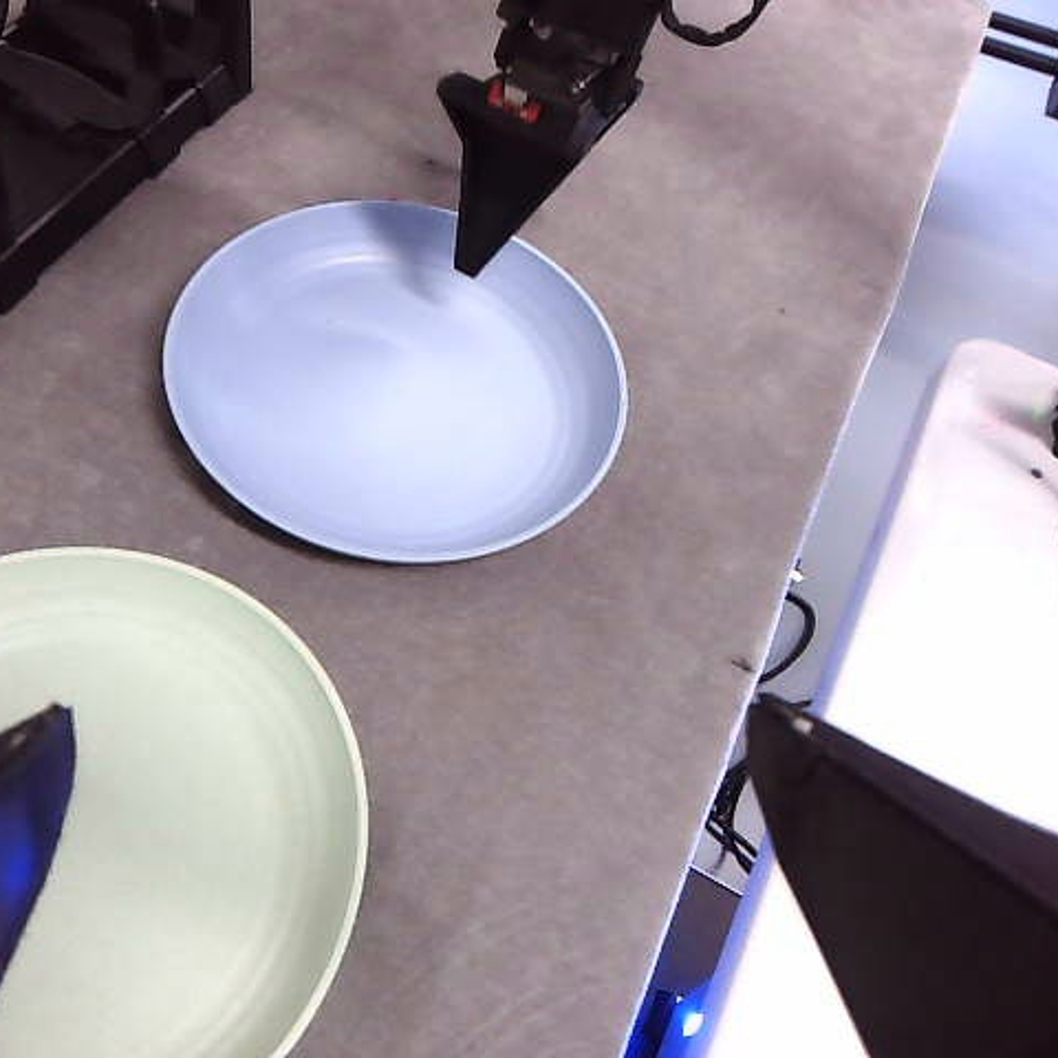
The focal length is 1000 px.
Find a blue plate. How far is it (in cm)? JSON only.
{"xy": [404, 408], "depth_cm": 44.8}
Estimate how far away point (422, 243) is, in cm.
49.0
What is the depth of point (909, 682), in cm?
41.0
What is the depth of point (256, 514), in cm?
39.0
